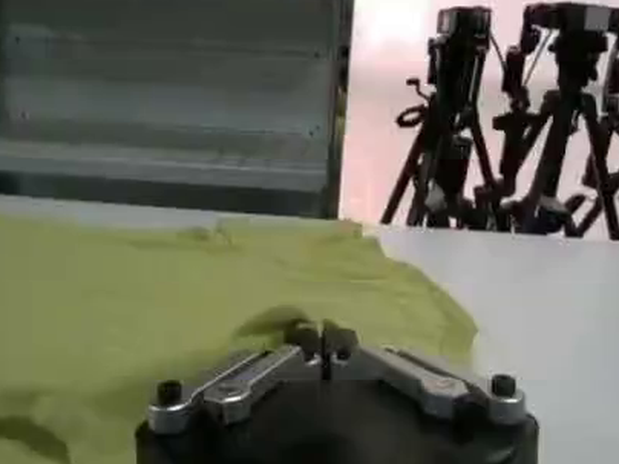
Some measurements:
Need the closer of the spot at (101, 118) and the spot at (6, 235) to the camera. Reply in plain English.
Weighing the spot at (101, 118) against the spot at (6, 235) for camera distance, the nearer is the spot at (6, 235).
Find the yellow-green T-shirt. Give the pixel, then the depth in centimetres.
(43, 313), 35.8 centimeters
